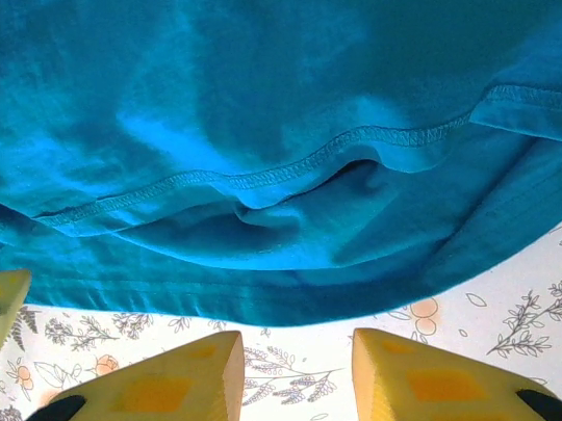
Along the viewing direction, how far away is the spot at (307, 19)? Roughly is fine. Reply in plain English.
From where the picture was taken, the spot at (307, 19) is about 6 in away.
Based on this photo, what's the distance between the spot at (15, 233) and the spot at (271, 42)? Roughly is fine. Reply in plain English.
Going straight from the spot at (15, 233) to the spot at (271, 42) covers 8 in.
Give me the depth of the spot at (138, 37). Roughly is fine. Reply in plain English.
Looking through the camera, the spot at (138, 37) is about 7 in away.
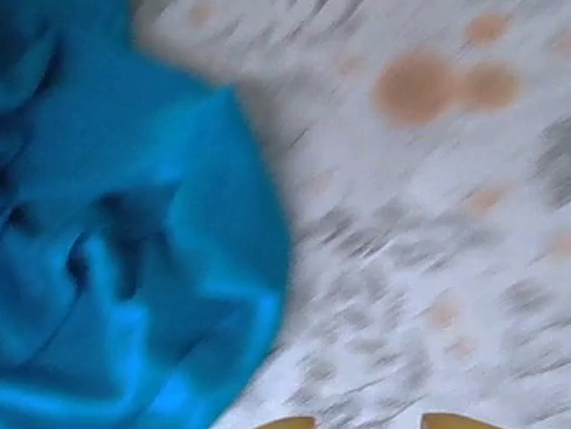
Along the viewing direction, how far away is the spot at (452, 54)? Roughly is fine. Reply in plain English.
From where the picture was taken, the spot at (452, 54) is about 15 in away.
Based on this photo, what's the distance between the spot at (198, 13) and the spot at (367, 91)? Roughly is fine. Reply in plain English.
Going straight from the spot at (198, 13) to the spot at (367, 91) covers 5 in.
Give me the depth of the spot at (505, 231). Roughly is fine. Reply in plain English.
Looking through the camera, the spot at (505, 231) is about 13 in away.
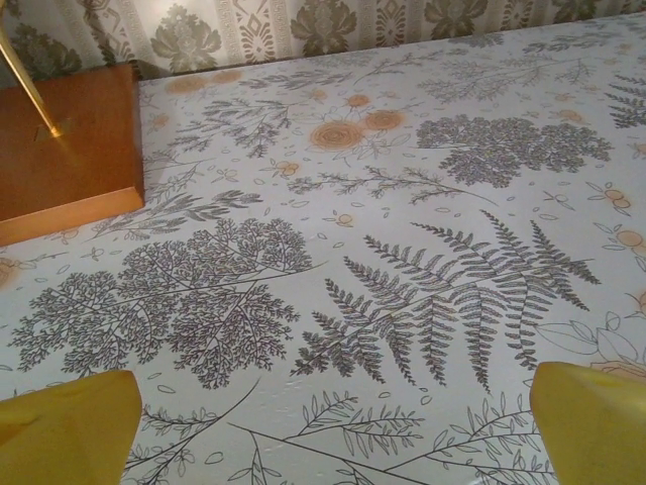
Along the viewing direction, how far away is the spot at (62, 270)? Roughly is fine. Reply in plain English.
From where the picture was taken, the spot at (62, 270) is about 9 in away.
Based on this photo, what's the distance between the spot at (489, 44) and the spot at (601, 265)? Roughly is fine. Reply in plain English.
Going straight from the spot at (489, 44) to the spot at (601, 265) covers 11 in.
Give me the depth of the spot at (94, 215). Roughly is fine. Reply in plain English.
Looking through the camera, the spot at (94, 215) is about 10 in away.
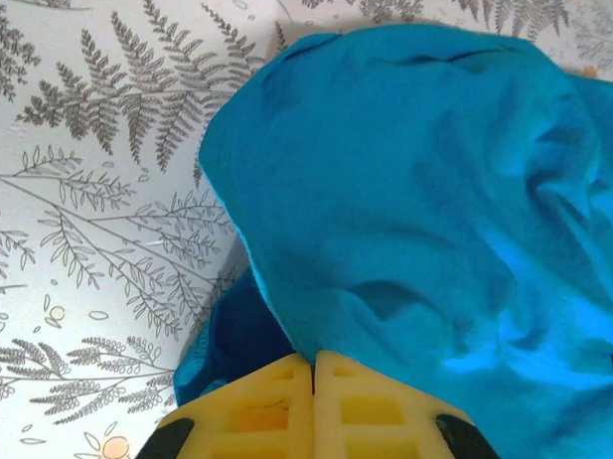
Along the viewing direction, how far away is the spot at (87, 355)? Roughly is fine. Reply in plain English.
From where the picture was taken, the spot at (87, 355) is about 7 in away.
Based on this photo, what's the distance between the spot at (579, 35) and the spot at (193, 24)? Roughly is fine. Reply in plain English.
Going straight from the spot at (579, 35) to the spot at (193, 24) covers 14 in.
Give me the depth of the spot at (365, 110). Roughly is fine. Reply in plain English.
Looking through the camera, the spot at (365, 110) is about 9 in away.
